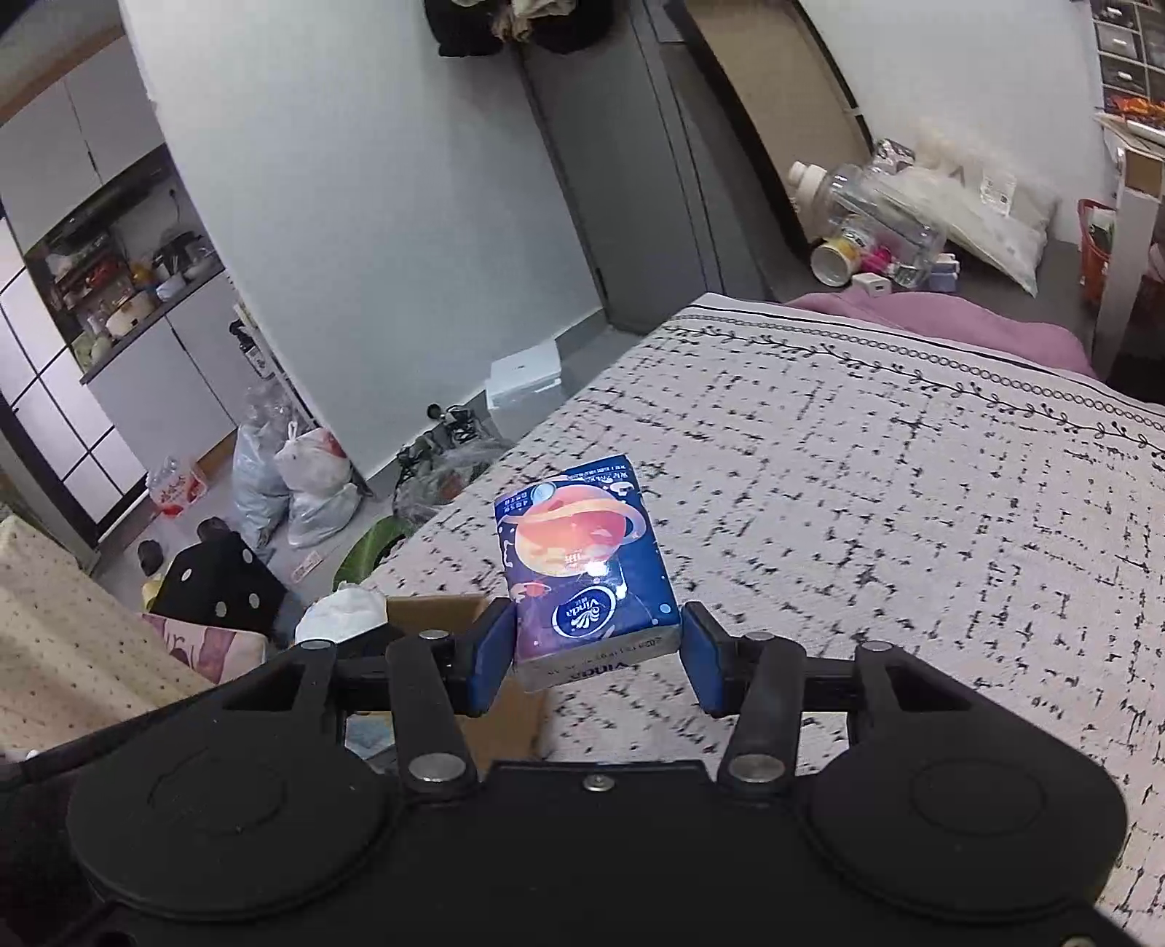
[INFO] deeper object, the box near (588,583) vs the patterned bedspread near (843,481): the patterned bedspread
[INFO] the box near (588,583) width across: 4.1 centimeters
